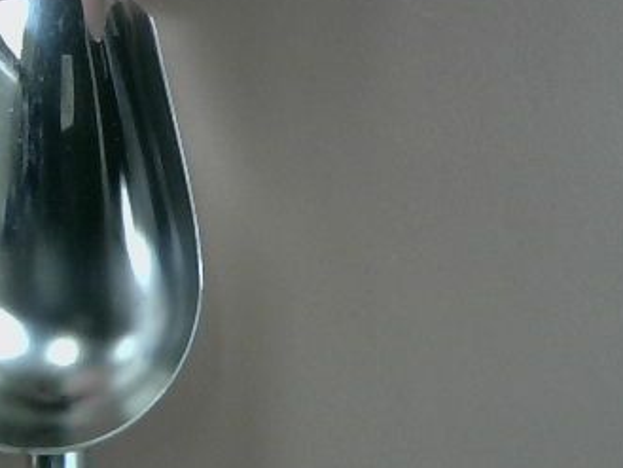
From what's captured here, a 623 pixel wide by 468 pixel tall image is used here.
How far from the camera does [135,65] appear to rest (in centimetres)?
28.2

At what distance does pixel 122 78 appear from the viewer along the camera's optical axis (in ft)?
0.926

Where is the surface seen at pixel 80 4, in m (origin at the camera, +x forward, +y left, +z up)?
(0.285, 0.076, 0.076)

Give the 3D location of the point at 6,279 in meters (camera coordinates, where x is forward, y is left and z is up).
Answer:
(0.282, 0.097, -0.014)

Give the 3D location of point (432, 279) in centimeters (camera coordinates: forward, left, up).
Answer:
(30.2, -4.1, -1.5)

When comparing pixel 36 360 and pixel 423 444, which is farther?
pixel 423 444

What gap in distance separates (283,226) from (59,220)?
74mm

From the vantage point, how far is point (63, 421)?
0.277m

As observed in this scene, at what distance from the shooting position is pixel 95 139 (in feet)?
0.923

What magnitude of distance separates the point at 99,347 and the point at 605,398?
0.170 m

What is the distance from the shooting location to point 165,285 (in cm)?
27.9

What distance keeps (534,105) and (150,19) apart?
131 millimetres

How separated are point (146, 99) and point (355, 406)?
0.418 ft

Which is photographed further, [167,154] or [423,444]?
[423,444]

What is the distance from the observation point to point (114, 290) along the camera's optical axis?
283 millimetres

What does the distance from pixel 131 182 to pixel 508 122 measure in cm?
12.6

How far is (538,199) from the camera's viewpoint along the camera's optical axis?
0.295m

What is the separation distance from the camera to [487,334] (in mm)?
304

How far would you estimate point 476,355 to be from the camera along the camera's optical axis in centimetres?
30.5
